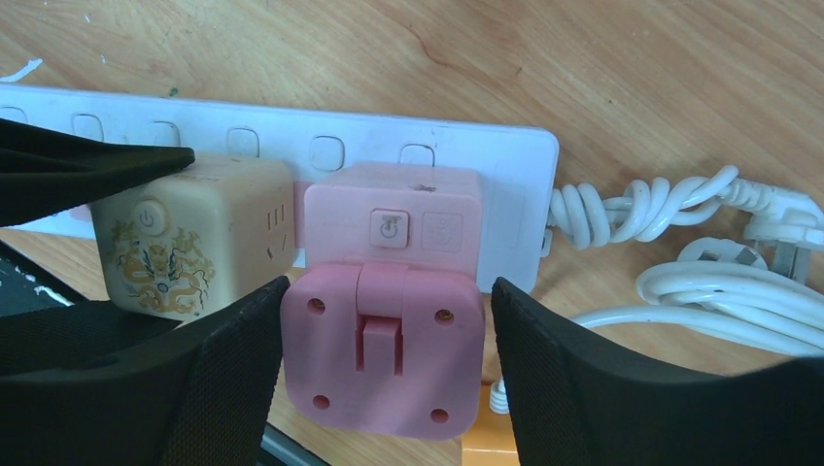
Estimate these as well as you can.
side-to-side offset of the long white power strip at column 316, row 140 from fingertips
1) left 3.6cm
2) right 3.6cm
1) left 3.6cm

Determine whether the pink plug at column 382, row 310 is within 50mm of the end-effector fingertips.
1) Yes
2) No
1) Yes

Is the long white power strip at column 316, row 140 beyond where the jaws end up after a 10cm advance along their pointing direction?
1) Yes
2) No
2) No

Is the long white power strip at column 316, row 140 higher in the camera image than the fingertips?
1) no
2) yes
2) yes

